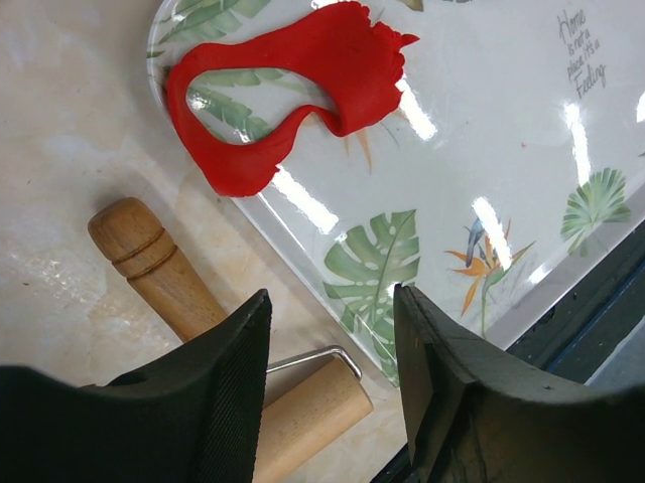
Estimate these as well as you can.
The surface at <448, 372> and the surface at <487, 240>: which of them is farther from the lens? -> surface at <487, 240>
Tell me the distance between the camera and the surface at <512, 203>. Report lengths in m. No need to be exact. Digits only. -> 0.30
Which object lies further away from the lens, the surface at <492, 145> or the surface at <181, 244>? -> surface at <492, 145>
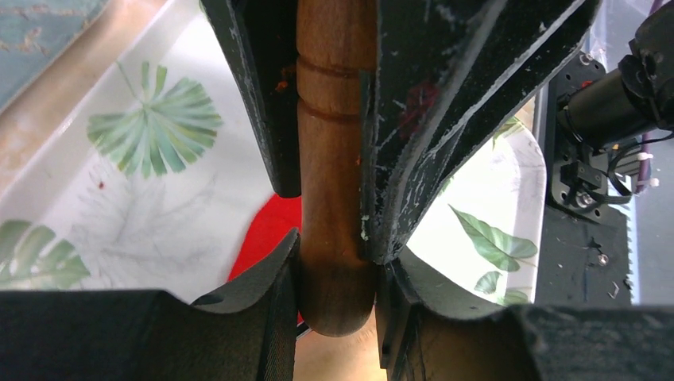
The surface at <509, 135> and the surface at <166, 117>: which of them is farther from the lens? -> surface at <509, 135>
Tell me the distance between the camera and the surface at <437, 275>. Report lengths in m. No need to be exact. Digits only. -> 0.09
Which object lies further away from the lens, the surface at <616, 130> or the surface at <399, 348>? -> surface at <616, 130>
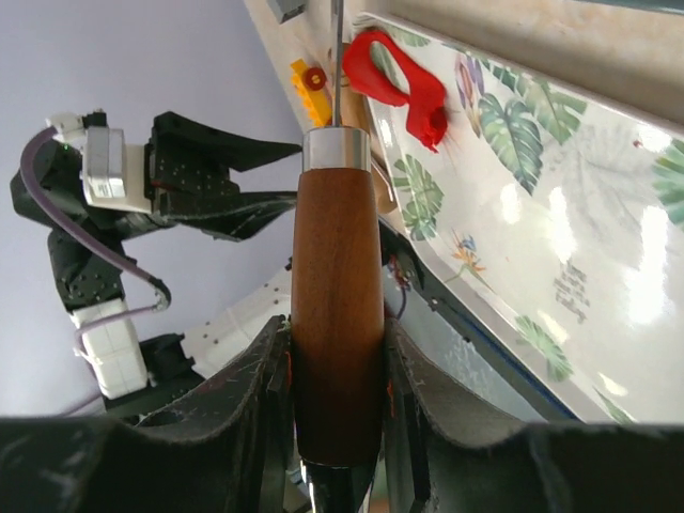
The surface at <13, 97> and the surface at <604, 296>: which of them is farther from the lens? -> surface at <13, 97>
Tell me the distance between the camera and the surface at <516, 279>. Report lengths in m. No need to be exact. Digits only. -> 0.39
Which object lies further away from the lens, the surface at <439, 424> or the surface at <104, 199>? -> surface at <104, 199>
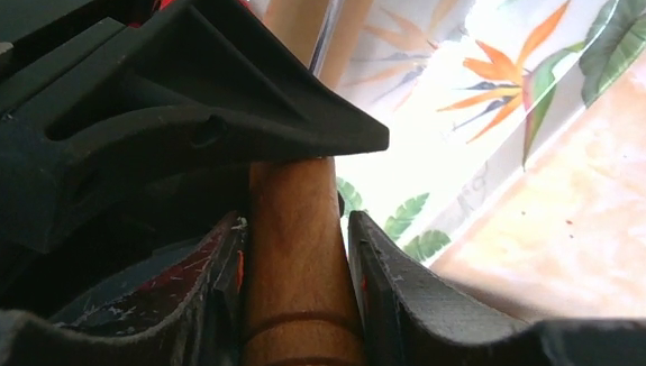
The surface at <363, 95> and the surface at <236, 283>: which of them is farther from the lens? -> surface at <363, 95>
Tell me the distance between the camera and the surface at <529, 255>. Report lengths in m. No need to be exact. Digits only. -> 0.28
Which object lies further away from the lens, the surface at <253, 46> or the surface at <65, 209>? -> surface at <253, 46>
